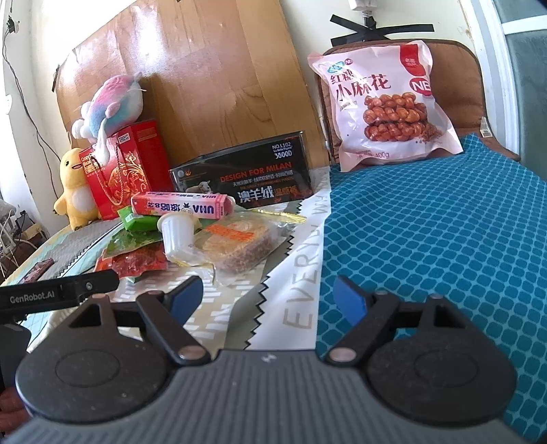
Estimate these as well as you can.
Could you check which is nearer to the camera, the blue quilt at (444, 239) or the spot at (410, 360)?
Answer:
The spot at (410, 360)
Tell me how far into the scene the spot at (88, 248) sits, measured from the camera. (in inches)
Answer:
14.6 inches
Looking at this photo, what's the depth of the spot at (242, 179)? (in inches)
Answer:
13.5 inches
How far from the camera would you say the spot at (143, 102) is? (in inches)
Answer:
20.7 inches
